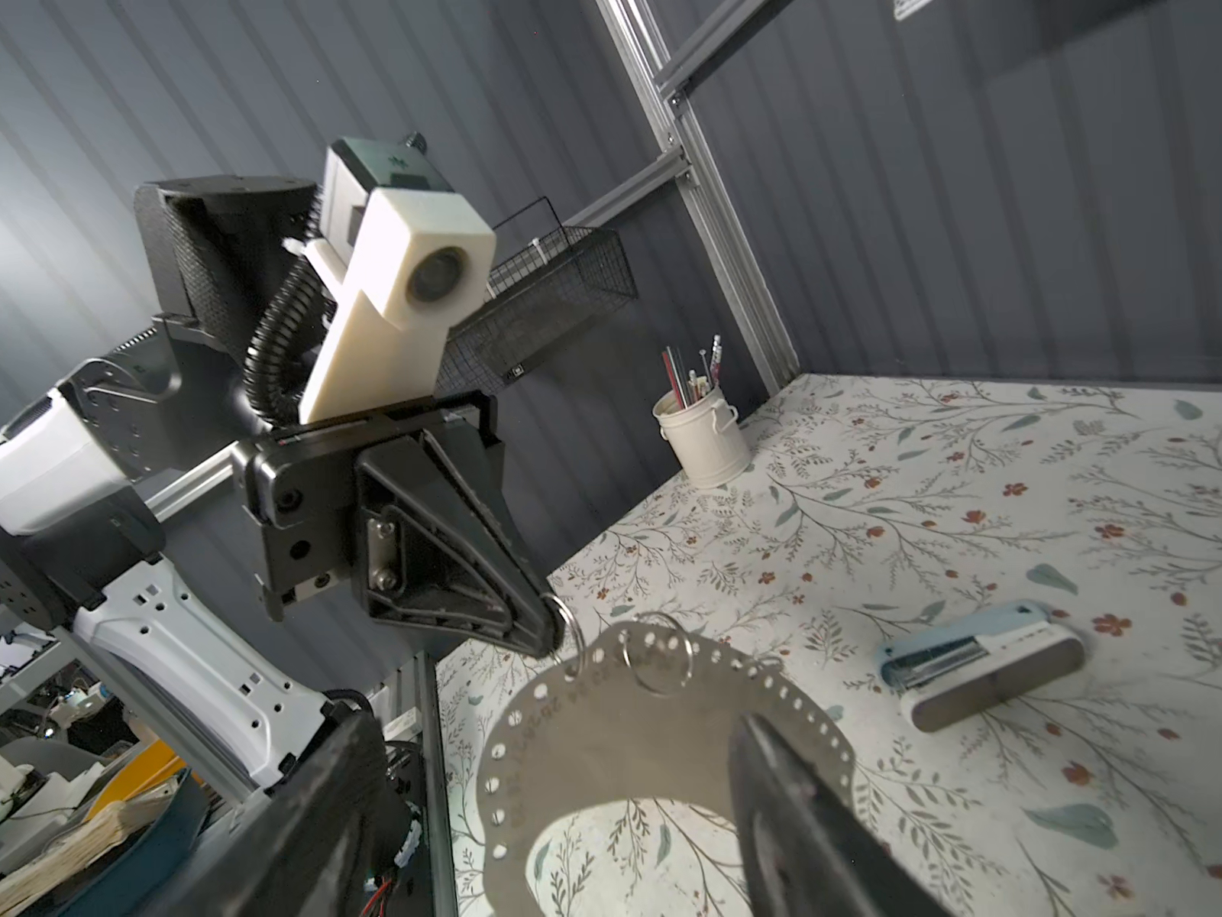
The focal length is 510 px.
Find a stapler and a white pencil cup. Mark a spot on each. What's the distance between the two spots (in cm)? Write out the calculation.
Stapler: at (962, 666), depth ≈ 31.6 cm
White pencil cup: at (703, 434), depth ≈ 67.3 cm
Offset across the image ≈ 15.4 cm
Depth offset = 67.3 − 31.6 = 35.7 cm
Straight-line distance = √(offset across the image² + depth offset²) = √(15.4² + 35.7²) = 38.9 cm
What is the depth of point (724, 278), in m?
0.841
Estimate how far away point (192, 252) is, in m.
0.194
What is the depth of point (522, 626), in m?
0.152
